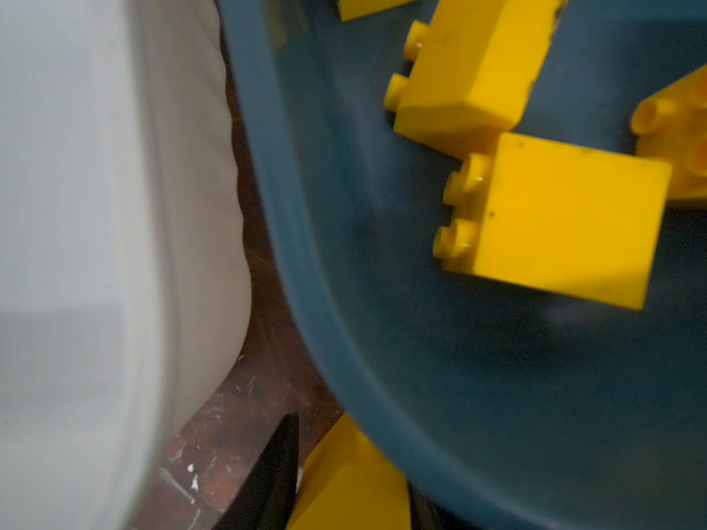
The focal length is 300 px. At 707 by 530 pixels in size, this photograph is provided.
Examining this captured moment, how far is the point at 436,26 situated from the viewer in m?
0.08

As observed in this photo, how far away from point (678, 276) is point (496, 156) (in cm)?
7.8

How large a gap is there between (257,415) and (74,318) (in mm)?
76

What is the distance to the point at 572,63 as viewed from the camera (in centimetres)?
9.9

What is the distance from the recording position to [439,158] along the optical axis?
100mm

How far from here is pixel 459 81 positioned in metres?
0.07

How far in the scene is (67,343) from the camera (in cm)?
10.8

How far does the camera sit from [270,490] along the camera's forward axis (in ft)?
0.21

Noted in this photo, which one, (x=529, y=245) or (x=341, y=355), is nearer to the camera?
(x=341, y=355)

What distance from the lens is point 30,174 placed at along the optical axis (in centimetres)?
10.9

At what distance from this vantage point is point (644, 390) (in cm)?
6.7

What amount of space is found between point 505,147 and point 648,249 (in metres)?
0.04

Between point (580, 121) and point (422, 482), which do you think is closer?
point (422, 482)

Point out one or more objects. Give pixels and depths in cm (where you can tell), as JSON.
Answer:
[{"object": "yellow brick", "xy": [348, 482]}, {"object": "teal tub", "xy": [293, 230], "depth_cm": 3.9}, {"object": "white tub", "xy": [183, 230]}]

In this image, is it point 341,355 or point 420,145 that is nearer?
point 341,355

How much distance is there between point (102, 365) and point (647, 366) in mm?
167

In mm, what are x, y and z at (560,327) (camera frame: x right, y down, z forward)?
(65, 18, 95)

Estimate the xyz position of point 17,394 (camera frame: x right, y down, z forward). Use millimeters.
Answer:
(-124, 45, 107)
